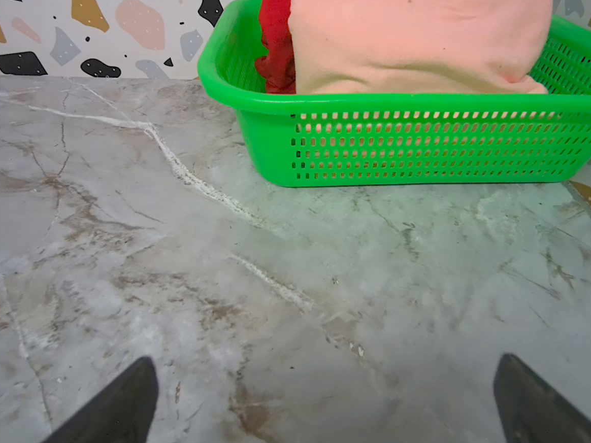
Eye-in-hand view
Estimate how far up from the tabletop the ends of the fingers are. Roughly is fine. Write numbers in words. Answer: ten centimetres
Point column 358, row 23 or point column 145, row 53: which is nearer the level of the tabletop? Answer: point column 145, row 53
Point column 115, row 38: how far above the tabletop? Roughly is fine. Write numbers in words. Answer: four centimetres
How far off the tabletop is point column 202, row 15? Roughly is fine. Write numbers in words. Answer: seven centimetres
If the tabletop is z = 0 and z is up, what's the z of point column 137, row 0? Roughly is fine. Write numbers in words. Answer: eight centimetres
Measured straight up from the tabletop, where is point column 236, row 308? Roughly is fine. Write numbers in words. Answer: zero centimetres
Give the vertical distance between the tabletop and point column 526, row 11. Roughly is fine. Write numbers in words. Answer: twelve centimetres
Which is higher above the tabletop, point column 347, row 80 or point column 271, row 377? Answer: point column 347, row 80
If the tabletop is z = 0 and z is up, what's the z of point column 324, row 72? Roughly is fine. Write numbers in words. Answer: eight centimetres
